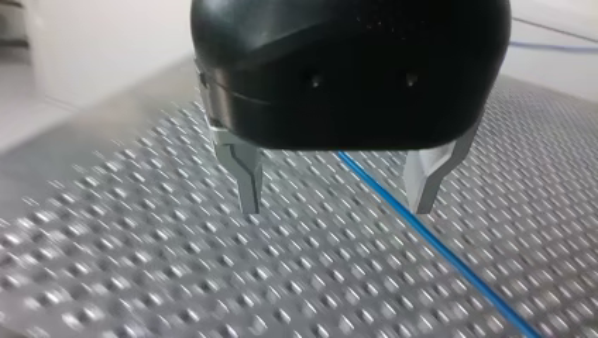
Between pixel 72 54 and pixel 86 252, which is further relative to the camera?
pixel 72 54

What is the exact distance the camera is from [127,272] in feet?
0.712

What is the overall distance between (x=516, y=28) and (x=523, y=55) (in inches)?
2.68

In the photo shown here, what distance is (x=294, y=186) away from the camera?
0.311m

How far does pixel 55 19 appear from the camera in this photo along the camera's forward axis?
1.412 m

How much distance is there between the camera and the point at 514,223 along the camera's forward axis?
0.335m

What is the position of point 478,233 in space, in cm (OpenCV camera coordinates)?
(12.7, 3.7, 31.3)

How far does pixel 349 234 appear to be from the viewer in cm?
27.9

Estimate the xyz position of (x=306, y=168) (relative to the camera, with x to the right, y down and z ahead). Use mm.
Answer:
(2, -11, 335)

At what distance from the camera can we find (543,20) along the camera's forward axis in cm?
105.7

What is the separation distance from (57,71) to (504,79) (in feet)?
4.837

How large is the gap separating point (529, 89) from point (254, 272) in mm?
592

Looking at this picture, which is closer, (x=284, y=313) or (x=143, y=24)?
(x=284, y=313)

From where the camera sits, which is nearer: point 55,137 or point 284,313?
point 284,313

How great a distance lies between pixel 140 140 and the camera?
0.318 metres

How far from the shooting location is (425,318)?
0.234 m

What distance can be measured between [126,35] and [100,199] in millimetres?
1297
